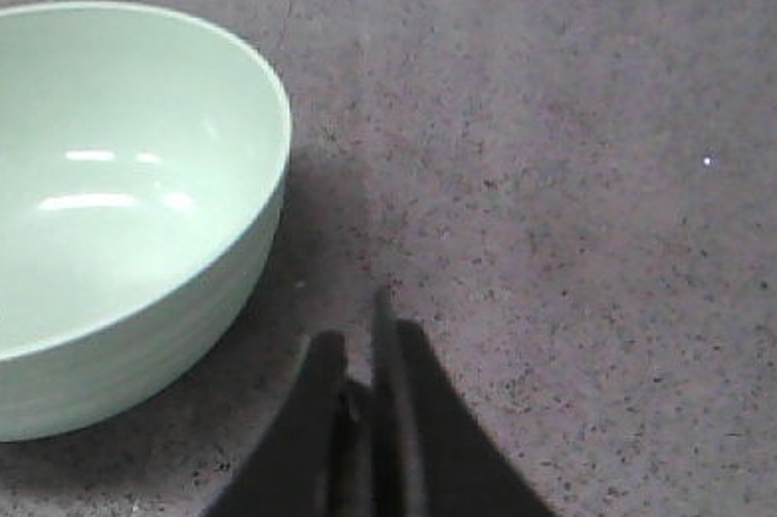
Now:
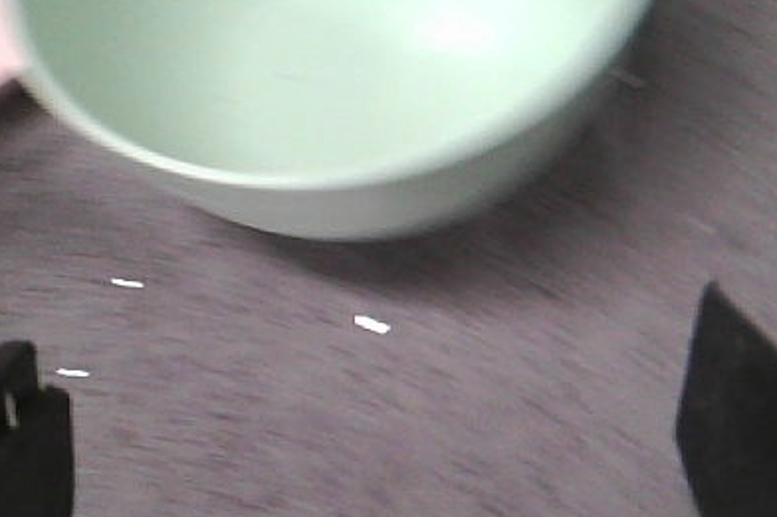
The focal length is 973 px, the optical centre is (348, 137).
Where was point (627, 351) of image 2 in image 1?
hidden
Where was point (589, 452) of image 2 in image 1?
out of view
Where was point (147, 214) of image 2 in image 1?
out of view
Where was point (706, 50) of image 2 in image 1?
[357, 256]
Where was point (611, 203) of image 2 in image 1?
[285, 386]
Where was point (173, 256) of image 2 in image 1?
out of view
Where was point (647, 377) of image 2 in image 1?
out of view
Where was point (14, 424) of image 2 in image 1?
on the gripper
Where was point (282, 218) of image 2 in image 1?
out of view
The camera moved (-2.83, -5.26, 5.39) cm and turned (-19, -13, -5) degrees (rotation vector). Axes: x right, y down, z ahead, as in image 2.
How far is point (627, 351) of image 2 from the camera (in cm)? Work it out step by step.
Match in image 1: hidden, so can't triangulate
Estimated depth ~ 29.9 cm
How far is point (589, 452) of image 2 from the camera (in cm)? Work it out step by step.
Match in image 1: out of view, so can't triangulate
Estimated depth ~ 28.5 cm
